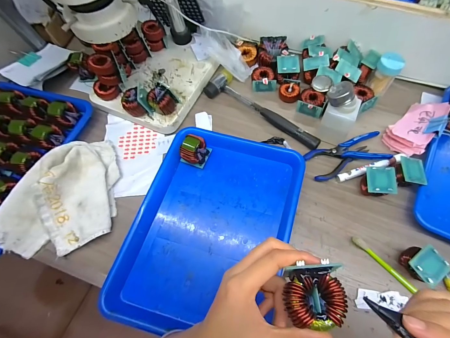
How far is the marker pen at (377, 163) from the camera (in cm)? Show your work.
Edges: (336, 179), (406, 155)
Real span across the view ≈ 13.6 cm
Span in the image = √((406 - 336)² + (179 - 155)²) = 74 px
Focal length ≈ 230 px
Distance from the camera = focal length × real span / span in the image = 230 × 13.6 / 74 = 42.3 cm
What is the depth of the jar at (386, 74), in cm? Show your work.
Edges: (399, 55), (372, 89)
Real span across the view ≈ 9.0 cm
Span in the image = √((399 - 372)² + (89 - 55)²) = 43 px
Distance from the camera = focal length × real span / span in the image = 230 × 9.0 / 43 = 48.1 cm
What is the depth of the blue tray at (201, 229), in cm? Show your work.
Edges: (248, 139), (155, 334)
Real span across the view ≈ 35.9 cm
Span in the image = √((248 - 155)² + (334 - 139)²) = 216 px
Distance from the camera = focal length × real span / span in the image = 230 × 35.9 / 216 = 38.2 cm
